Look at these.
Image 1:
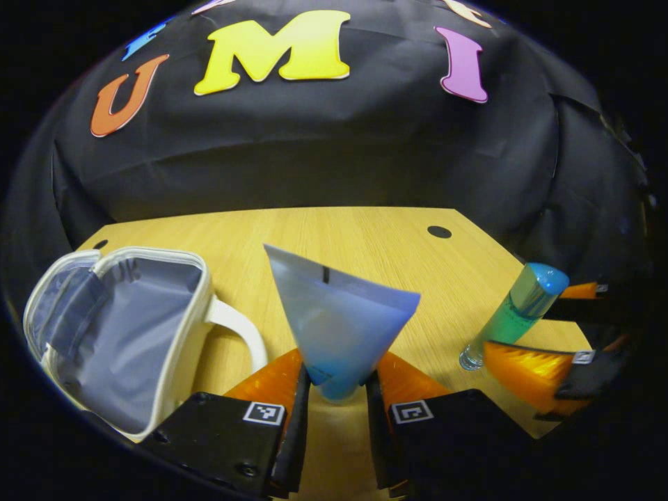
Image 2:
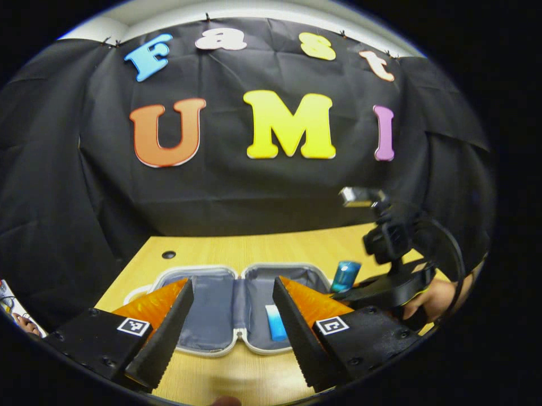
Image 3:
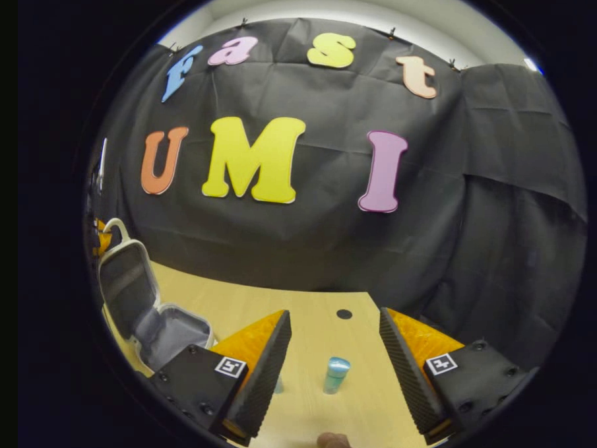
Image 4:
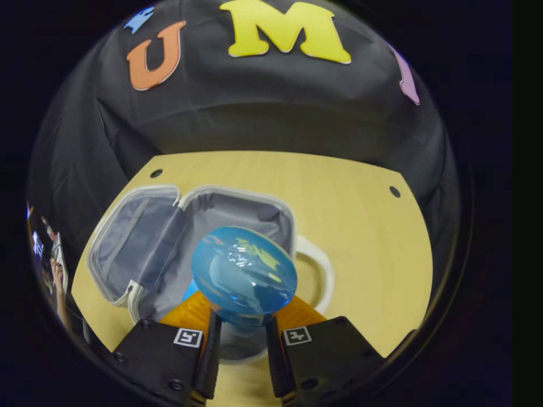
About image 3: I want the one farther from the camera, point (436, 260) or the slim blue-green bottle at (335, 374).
point (436, 260)
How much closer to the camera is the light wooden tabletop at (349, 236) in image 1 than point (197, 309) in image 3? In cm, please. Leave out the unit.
20.3
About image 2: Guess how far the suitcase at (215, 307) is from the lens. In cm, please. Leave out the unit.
27.9
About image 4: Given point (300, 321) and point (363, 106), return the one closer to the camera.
point (300, 321)
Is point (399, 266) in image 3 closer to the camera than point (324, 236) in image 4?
no
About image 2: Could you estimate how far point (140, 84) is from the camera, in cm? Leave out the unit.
39.1
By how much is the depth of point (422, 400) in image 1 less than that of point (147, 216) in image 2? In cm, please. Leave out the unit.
48.9
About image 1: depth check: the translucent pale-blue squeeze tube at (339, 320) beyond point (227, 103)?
no
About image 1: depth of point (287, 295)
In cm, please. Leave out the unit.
7.7
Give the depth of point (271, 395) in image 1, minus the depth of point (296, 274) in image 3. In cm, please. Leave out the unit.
-71.5
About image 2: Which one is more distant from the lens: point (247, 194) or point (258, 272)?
point (247, 194)
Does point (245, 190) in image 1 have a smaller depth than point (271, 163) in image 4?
yes
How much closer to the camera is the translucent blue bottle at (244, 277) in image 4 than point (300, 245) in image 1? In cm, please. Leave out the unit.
29.6
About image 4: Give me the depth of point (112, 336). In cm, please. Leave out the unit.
15.5
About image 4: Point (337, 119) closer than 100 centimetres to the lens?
yes
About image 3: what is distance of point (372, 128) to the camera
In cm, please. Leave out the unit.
68.0
